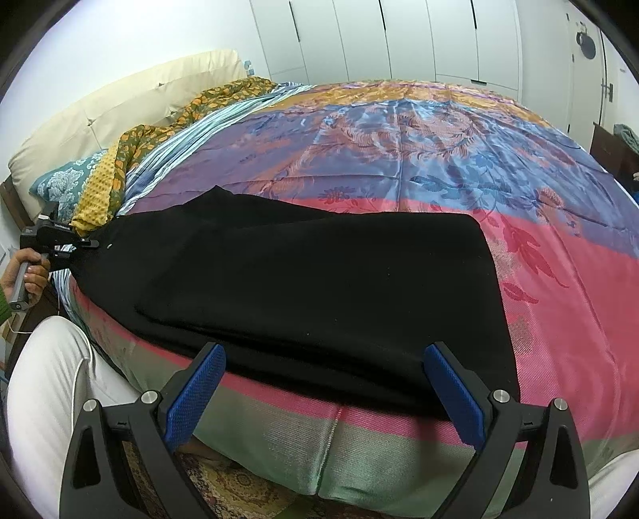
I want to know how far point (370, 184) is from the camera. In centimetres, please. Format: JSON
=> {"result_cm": 31.5}
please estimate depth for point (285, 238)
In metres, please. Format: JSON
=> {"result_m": 0.221}
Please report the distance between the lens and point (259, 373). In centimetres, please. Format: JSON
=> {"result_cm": 13.9}
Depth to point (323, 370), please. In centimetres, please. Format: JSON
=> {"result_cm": 13.5}
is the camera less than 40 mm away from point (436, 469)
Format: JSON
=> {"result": false}
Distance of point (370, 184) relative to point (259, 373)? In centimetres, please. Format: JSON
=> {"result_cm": 27.4}
